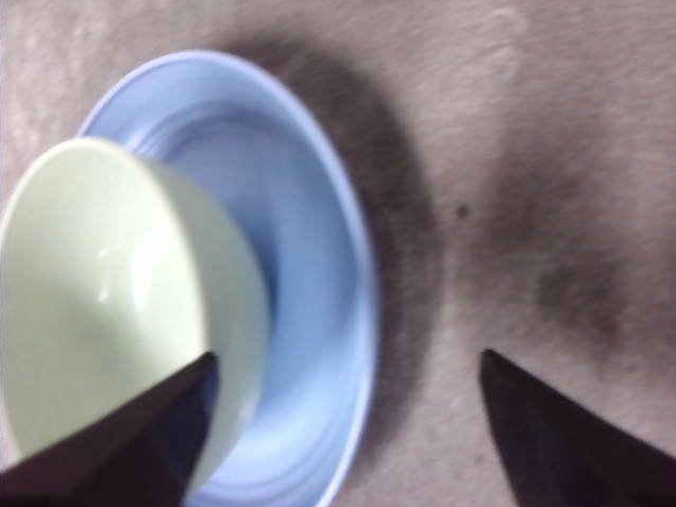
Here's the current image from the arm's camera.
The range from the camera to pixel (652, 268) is 12.3 centimeters.
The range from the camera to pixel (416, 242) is 16.1 centimeters.
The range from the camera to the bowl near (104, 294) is 22.6 centimeters.
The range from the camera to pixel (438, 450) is 15.7 centimeters.
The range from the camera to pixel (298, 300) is 18.9 centimeters.
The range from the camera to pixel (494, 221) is 14.6 centimeters.
